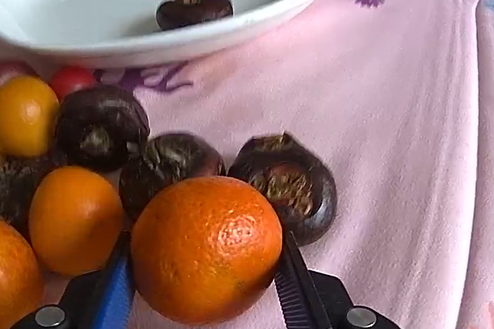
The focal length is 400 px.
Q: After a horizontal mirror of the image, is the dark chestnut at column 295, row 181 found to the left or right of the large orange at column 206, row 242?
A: Left
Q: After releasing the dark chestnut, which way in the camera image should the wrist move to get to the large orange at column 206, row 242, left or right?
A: Left
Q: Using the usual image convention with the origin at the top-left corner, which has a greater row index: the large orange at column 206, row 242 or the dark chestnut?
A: The large orange
